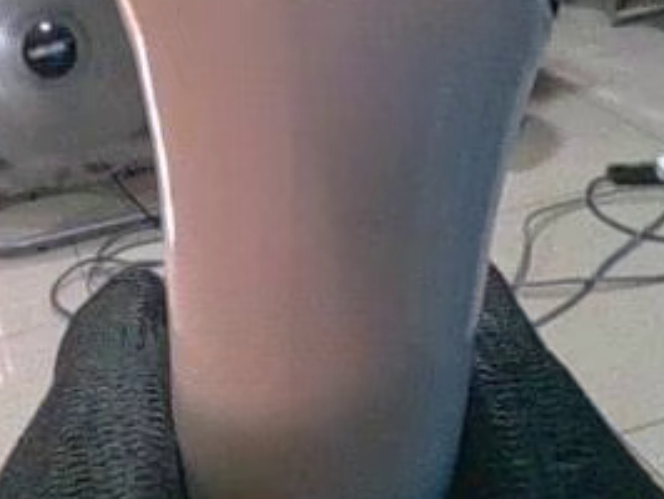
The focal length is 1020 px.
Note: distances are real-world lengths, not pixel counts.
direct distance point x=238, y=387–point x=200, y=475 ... 0.9 centimeters
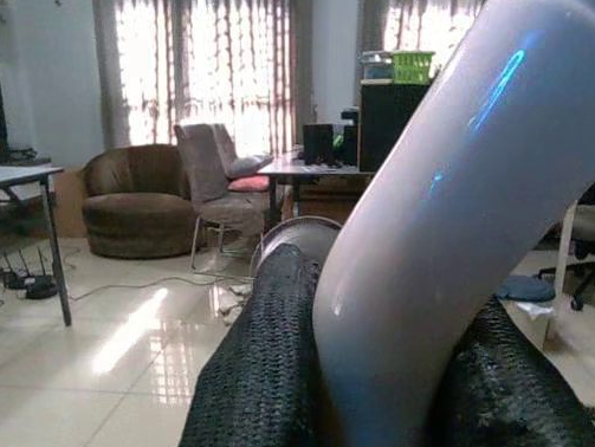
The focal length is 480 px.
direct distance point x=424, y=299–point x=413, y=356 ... 0.9 centimeters
